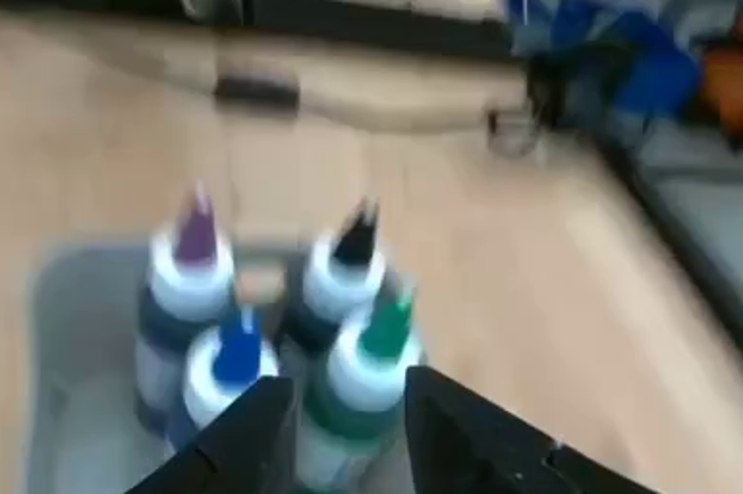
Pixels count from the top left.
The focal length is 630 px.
Lateral offset direction of the green-tipped bottle at (367, 367) relative to the TCP: left or right? Format: JSON
=> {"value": "right"}
